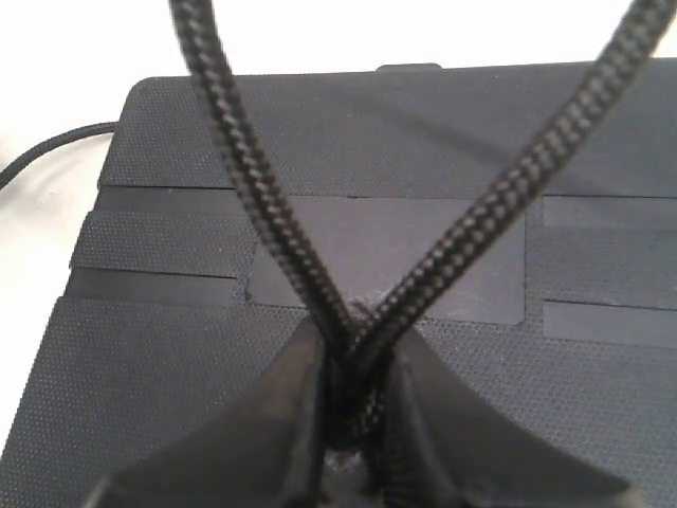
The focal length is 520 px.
Q: Quick one: point x=665, y=342 or point x=125, y=61, which is farther out from the camera?
A: Point x=125, y=61.
Q: Any idea how far point x=417, y=242 is from point x=472, y=311? [centimetres]
A: About 3.0cm.
Q: Point x=32, y=50 vs point x=674, y=298: is the first one nearer the camera? Answer yes or no.
A: No.
